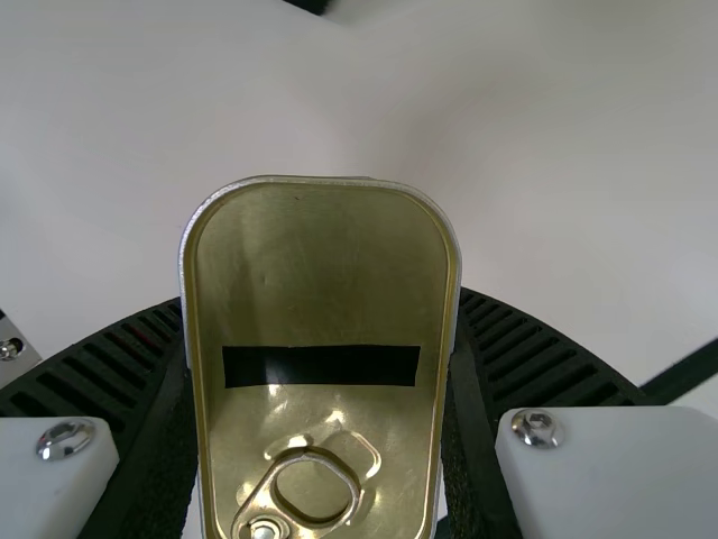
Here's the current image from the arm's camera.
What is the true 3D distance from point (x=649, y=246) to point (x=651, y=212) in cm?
1.9 cm
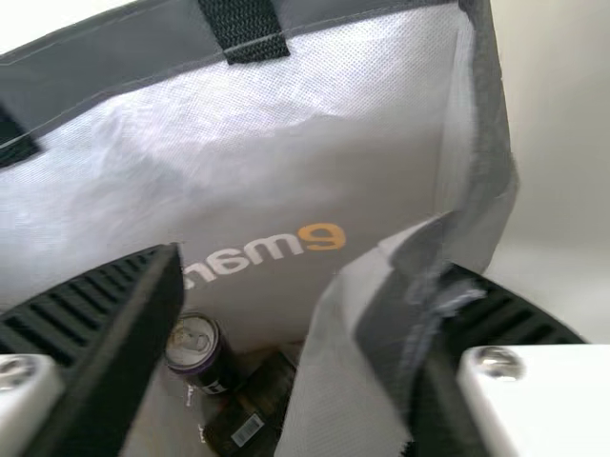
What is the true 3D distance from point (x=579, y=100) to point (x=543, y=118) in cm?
4.0 cm
